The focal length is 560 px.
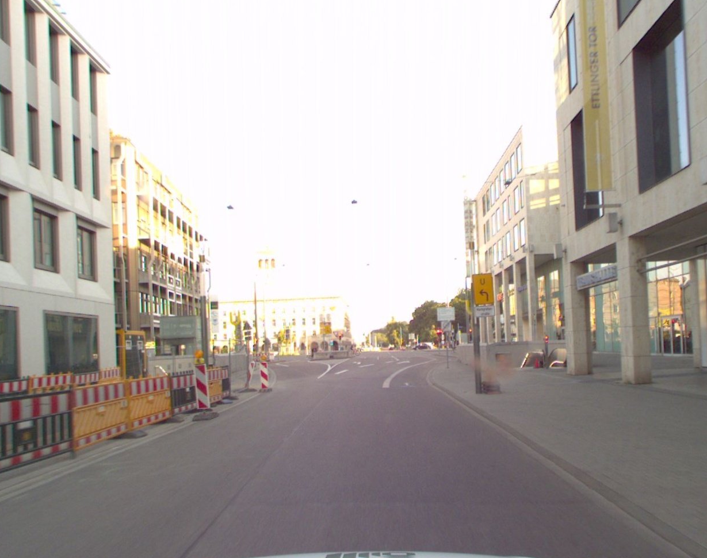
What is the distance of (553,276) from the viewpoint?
54185 millimetres

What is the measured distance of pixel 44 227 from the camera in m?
19.3

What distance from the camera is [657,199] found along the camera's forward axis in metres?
14.6

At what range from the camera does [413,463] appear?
6.79 meters

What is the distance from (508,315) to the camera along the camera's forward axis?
60.7 metres

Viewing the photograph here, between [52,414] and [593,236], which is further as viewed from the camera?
[593,236]

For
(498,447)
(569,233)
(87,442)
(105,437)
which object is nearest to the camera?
(498,447)

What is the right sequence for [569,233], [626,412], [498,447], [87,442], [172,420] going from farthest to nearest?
[569,233], [172,420], [626,412], [87,442], [498,447]

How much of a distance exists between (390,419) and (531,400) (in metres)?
4.18

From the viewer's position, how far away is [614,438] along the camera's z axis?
781 centimetres

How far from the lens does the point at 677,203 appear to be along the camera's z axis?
13.6 metres

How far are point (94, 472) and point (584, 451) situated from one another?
6424 mm

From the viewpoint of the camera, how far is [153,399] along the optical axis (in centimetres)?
1160

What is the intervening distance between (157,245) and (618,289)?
48384 millimetres

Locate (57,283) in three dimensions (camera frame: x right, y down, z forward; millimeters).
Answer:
(-9831, 200, 18783)

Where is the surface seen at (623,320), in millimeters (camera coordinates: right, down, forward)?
(8082, 1279, 16483)

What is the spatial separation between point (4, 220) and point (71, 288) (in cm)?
345

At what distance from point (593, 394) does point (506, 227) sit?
48378 mm

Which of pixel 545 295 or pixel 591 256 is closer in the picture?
pixel 591 256

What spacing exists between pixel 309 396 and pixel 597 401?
28.9 ft

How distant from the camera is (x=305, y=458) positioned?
7.32 m

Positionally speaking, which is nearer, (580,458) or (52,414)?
(580,458)

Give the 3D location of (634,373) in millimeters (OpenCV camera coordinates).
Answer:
(8116, 2716, 15762)
